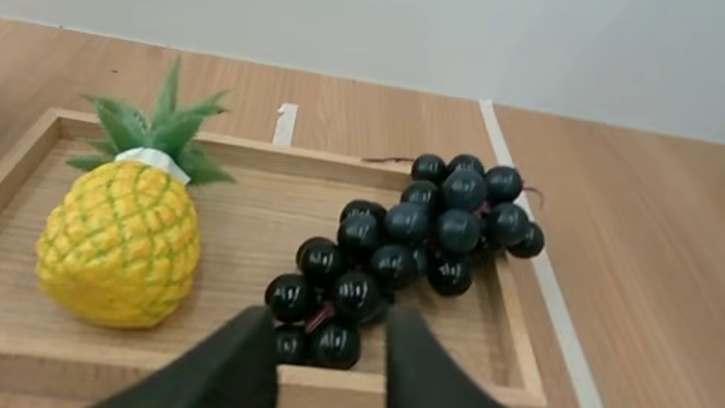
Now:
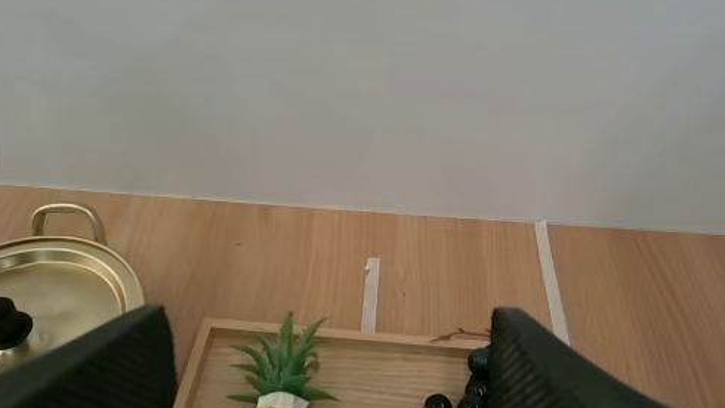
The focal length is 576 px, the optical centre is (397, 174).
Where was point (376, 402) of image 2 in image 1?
[284, 221]
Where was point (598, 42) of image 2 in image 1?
out of view
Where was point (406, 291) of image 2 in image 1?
[328, 135]
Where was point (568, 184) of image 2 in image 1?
[521, 49]
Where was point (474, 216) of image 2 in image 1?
[410, 87]
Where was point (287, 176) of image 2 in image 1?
[190, 4]
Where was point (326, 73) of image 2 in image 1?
out of view
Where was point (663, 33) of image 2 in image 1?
out of view
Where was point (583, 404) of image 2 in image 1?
on the gripper
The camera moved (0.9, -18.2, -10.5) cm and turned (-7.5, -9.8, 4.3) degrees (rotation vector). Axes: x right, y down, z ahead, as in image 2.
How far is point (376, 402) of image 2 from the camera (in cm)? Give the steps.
In image 1: (284, 221)
Lens distortion: small
Corrected for the turn = (284, 221) rotated by (7.5, 9.8, -4.3) degrees = (385, 150)
Parallax in y = 150 - 402 = -252 px
Pixels from centre = 150 - 174 = -24 px
Depth = (focal length * move down - pixels from centre * move ahead) / parallax = (576 * (-18.2) - (-24) * (-10.5)) / (-252) = (-10483.2 - 252) / (-252) = -10735.2 / (-252) = 42.6 cm
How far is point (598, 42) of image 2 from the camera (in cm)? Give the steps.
In image 1: out of view, so can't triangulate
Depth by eye ≈ 43.9 cm
